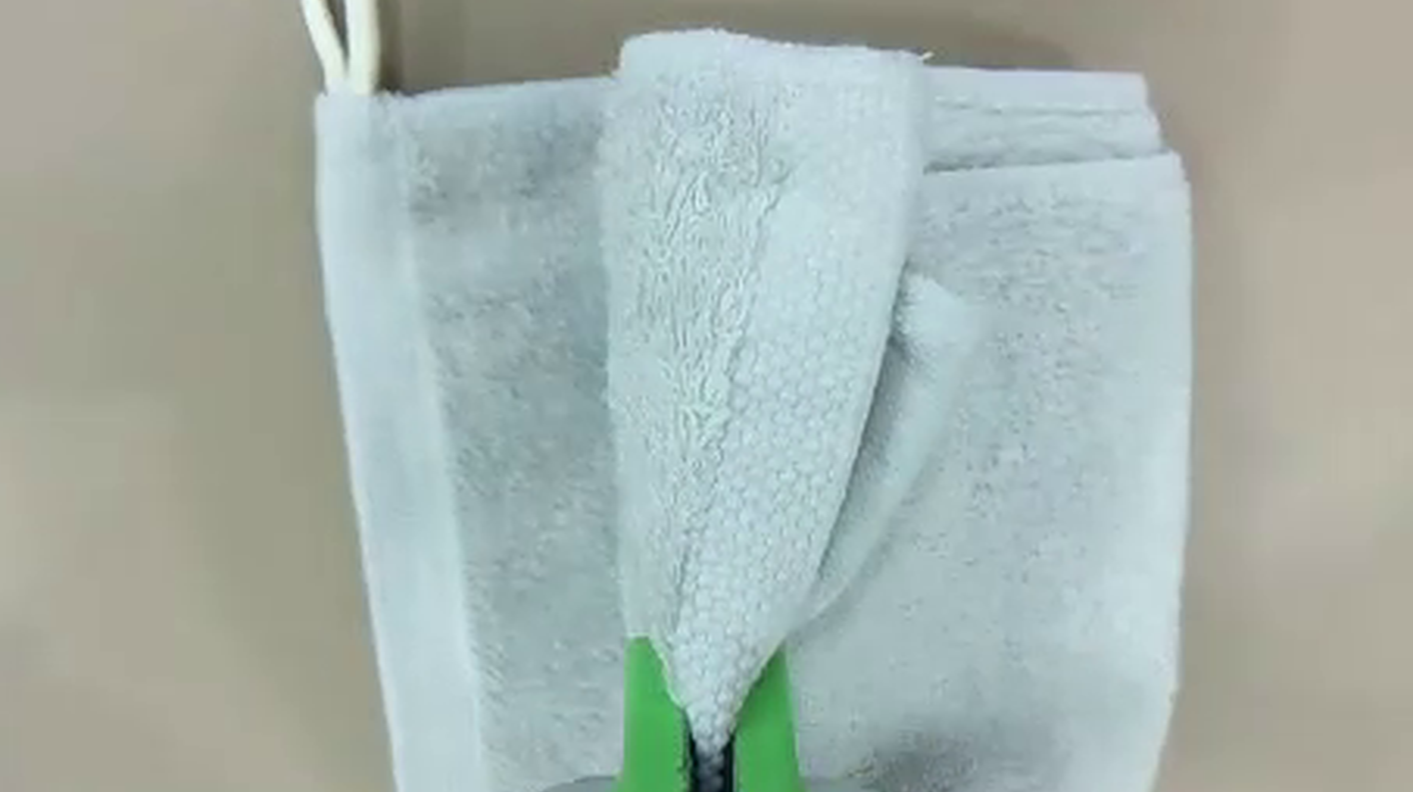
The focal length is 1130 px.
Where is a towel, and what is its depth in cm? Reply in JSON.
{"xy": [747, 344], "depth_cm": 13.7}
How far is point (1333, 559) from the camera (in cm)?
25.2
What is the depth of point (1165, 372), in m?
0.197
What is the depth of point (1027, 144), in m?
0.185
